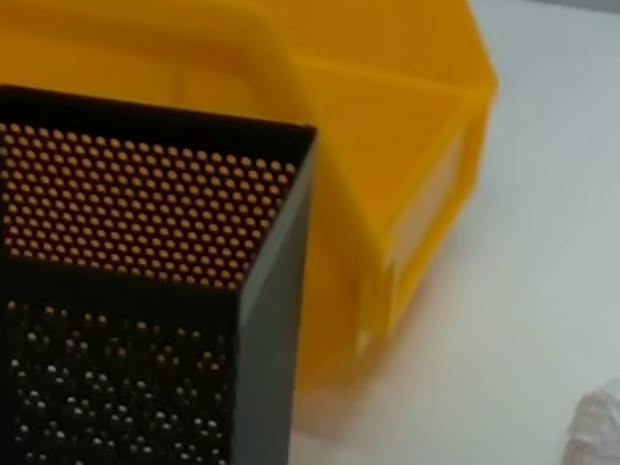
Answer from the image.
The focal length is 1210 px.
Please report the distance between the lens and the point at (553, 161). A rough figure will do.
51 cm

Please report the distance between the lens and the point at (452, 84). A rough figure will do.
41 cm

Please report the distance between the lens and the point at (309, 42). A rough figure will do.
42 cm

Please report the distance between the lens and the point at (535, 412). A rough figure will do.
35 cm

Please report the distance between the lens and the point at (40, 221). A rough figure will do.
27 cm

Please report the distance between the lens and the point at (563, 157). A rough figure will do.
51 cm

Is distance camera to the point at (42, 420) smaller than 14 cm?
nope

